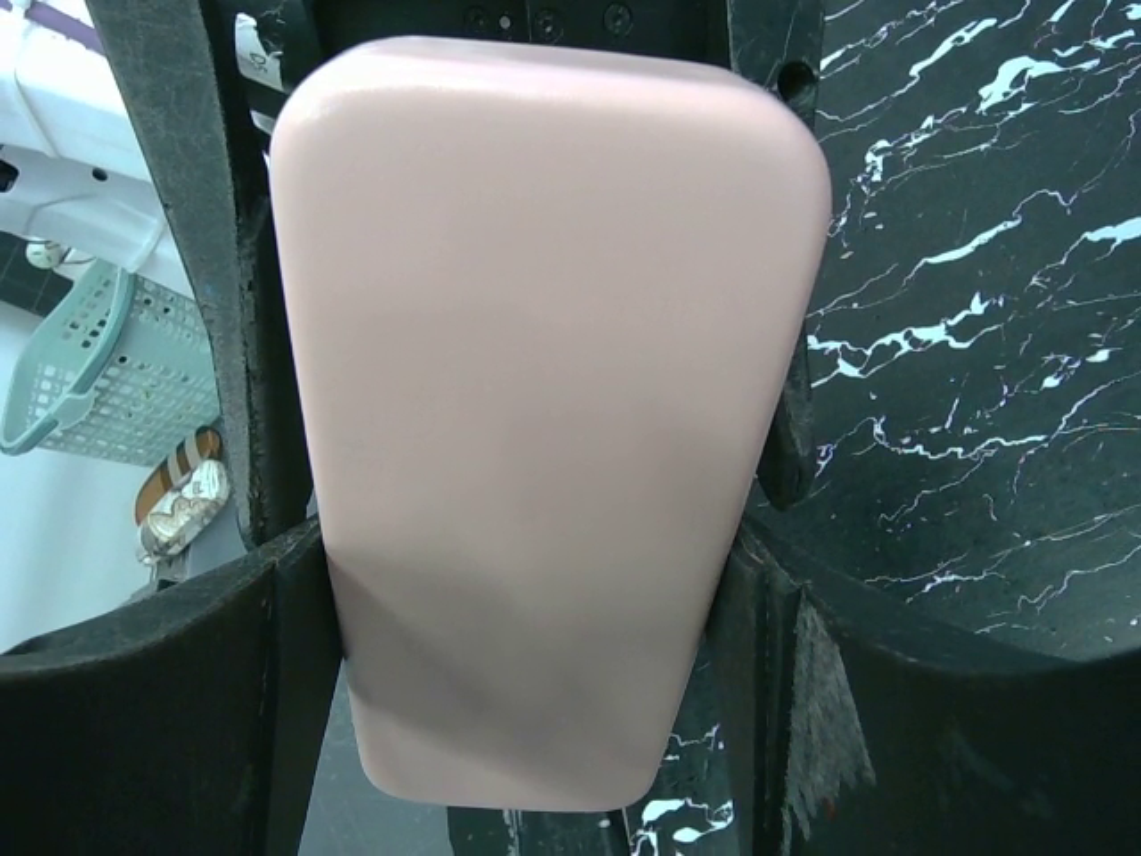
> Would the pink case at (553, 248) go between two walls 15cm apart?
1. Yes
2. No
1
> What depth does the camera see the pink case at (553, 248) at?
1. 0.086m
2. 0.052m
1
